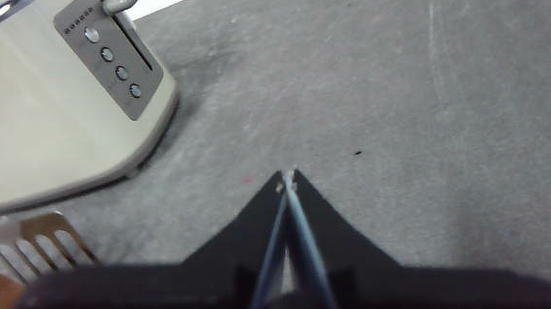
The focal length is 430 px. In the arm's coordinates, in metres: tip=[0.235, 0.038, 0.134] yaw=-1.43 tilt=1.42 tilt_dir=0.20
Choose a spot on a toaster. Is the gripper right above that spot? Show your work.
Toaster: at (48, 99)
Spot straight below the gripper: below the picture
Error right in the picture ≈ -0.207 m
Error up in the picture ≈ 0.205 m
Picture right, in the arm's axes = (cos(yaw), sin(yaw)) = (cos(-1.43), sin(-1.43)) = (0.140, -0.990)
Picture up, in the arm's axes = (-sin(yaw), cos(yaw)) = (0.990, 0.140)
Move = error right · picture right + error up · picture up = -0.207 · (0.140, -0.990) + 0.205 · (0.990, 0.140) = (0.174, 0.234) m
New position = tip + move = (0.235, 0.038) + (0.174, 0.234) = (0.409, 0.272) m
Length of the move = √(0.174² + 0.234²) = 0.292 m
Lined up (within 0.02 m)? 0.292 ≥ 0.02, so no
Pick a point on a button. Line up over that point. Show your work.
Button: at (92, 35)
Spot straight below the gripper: below the picture
Error right in the picture ≈ -0.173 m
Error up in the picture ≈ 0.255 m
Picture right, in the arm's axes = (cos(yaw), sin(yaw)) = (cos(-1.43), sin(-1.43)) = (0.140, -0.990)
Picture up, in the arm's axes = (-sin(yaw), cos(yaw)) = (0.990, 0.140)
Move = error right · picture right + error up · picture up = -0.173 · (0.140, -0.990) + 0.255 · (0.990, 0.140) = (0.228, 0.207) m
New position = tip + move = (0.235, 0.038) + (0.228, 0.207) = (0.463, 0.245) m
Length of the move = √(0.228² + 0.207²) = 0.308 m
Already lined up (within 0.02 m)? 0.308 ≥ 0.02, so no
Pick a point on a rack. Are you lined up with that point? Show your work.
Rack: at (43, 248)
Spot straight below the gripper: below the picture
Error right in the picture ≈ -0.248 m
Error up in the picture ≈ 0.144 m
Picture right, in the arm's axes = (cos(yaw), sin(yaw)) = (cos(-1.43), sin(-1.43)) = (0.140, -0.990)
Picture up, in the arm's axes = (-sin(yaw), cos(yaw)) = (0.990, 0.140)
Move = error right · picture right + error up · picture up = -0.248 · (0.140, -0.990) + 0.144 · (0.990, 0.140) = (0.108, 0.266) m
New position = tip + move = (0.235, 0.038) + (0.108, 0.266) = (0.343, 0.304) m
Length of the move = √(0.108² + 0.266²) = 0.287 m
Lined up (within 0.02 m)? 0.287 ≥ 0.02, so no
